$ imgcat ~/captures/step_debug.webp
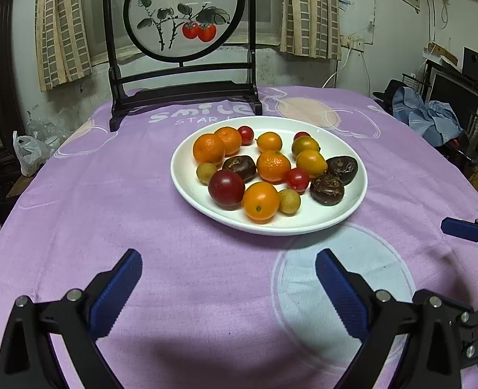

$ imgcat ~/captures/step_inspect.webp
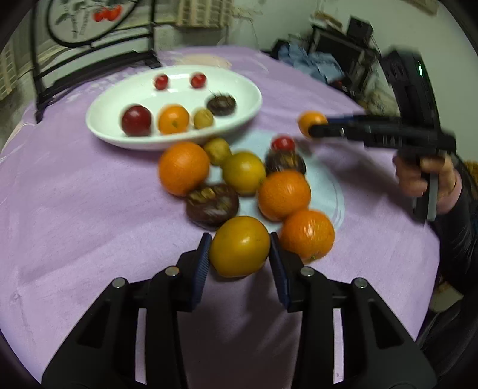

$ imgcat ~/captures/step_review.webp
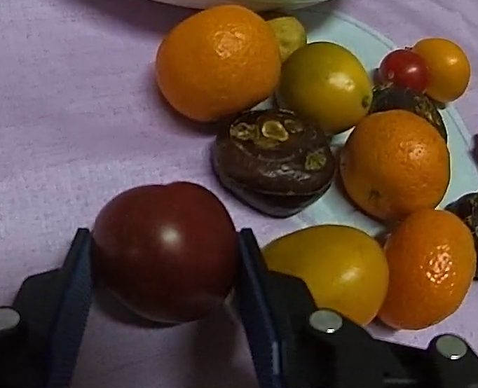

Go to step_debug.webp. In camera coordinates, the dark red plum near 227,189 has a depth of 216 mm.
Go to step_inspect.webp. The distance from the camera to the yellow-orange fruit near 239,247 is 99 mm.
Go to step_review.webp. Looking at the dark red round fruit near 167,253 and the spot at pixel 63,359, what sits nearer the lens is the spot at pixel 63,359.
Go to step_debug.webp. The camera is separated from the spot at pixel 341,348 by 126 mm.
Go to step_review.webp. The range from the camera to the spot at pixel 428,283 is 125 mm.
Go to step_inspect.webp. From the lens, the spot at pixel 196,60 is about 407 mm away.
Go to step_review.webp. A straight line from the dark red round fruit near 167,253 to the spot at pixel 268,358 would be 34 mm long.
